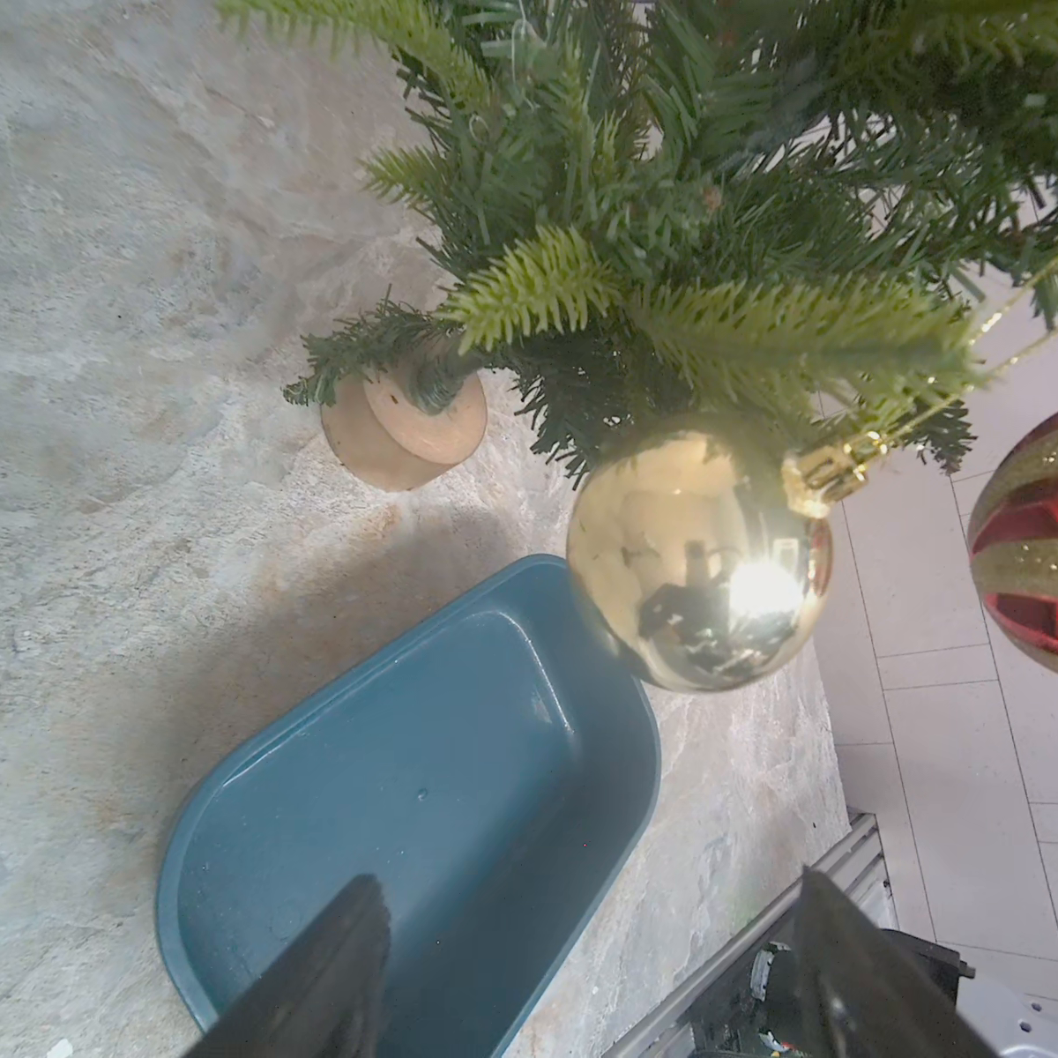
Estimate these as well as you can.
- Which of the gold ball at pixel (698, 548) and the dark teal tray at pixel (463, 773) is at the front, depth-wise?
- The gold ball.
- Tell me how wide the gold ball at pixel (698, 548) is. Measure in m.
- About 0.048 m.
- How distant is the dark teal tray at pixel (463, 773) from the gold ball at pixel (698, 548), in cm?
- About 26.7 cm.
